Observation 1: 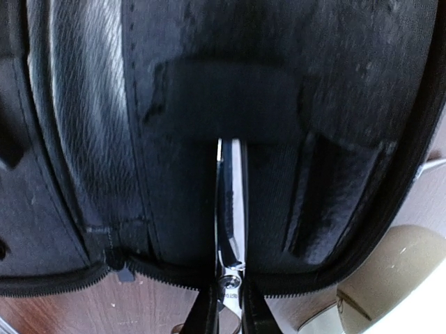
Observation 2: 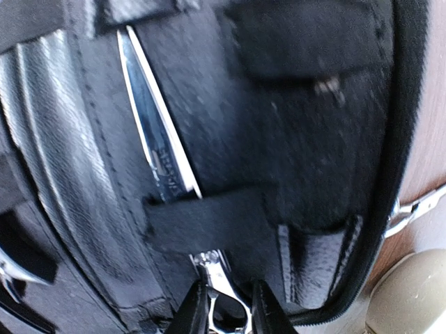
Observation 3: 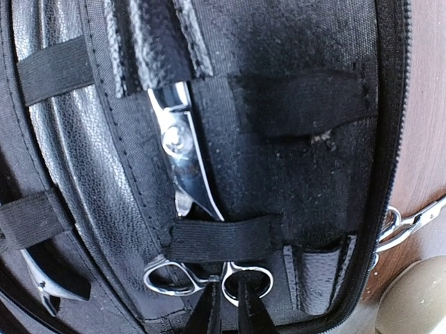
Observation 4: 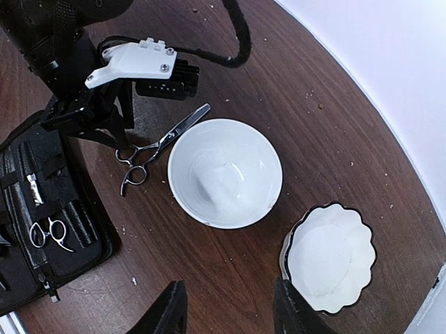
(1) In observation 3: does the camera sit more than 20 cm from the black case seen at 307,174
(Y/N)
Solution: N
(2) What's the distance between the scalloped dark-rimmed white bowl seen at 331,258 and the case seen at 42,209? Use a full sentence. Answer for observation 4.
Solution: The straight-line distance between the scalloped dark-rimmed white bowl seen at 331,258 and the case seen at 42,209 is 37.4 cm.
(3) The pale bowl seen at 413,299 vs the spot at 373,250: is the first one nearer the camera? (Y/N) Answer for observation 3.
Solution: N
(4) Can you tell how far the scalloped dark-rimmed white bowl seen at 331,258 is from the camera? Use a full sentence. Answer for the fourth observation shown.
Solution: The z-distance from the camera to the scalloped dark-rimmed white bowl seen at 331,258 is 28.1 cm.
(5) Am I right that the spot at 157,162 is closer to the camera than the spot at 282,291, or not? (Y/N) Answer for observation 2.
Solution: Y
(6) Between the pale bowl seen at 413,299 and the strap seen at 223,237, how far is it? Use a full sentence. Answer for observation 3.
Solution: A string stretched from the strap seen at 223,237 to the pale bowl seen at 413,299 would measure 15.7 cm.
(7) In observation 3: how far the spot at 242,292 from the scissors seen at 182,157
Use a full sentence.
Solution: Going straight from the spot at 242,292 to the scissors seen at 182,157 covers 5.3 cm.
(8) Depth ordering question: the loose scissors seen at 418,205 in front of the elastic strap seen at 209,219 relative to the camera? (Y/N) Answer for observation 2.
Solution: N
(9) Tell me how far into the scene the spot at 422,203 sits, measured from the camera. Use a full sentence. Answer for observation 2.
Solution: The camera is separated from the spot at 422,203 by 11.7 cm.
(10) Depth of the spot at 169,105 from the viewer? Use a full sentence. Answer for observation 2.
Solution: The spot at 169,105 lies at roughly 5.8 cm from the camera.
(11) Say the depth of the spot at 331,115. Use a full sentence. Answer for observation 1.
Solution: Along the camera's viewing axis, the spot at 331,115 is 6.3 cm out.
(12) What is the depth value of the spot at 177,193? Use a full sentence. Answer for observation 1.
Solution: The spot at 177,193 is at a depth of 7.7 cm.
